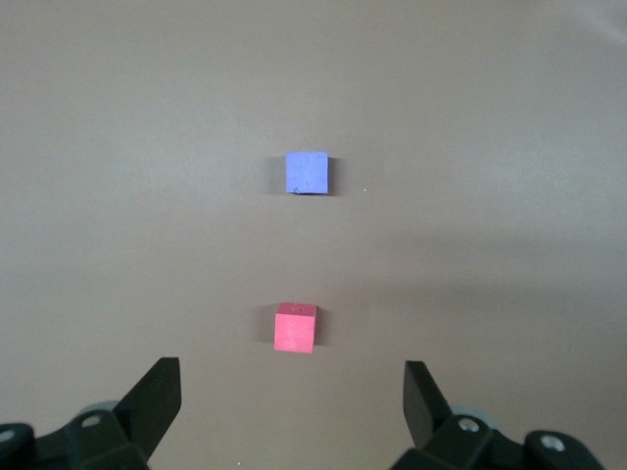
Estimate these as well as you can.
Q1. In this gripper-camera shot, is the purple-blue cube near x=307, y=174 positioned within 600 millimetres of the fingertips, measured point to point?
A1. yes

Q2. In this photo, which way must the pinkish-red cube near x=294, y=326 travel vertically to reach the purple-blue cube near x=307, y=174: up or down?
A2. up

Q3. If we drive the gripper forward 900 millimetres, do the fingertips stop short of the point where they'd be even with the pinkish-red cube near x=294, y=326?
A3. no

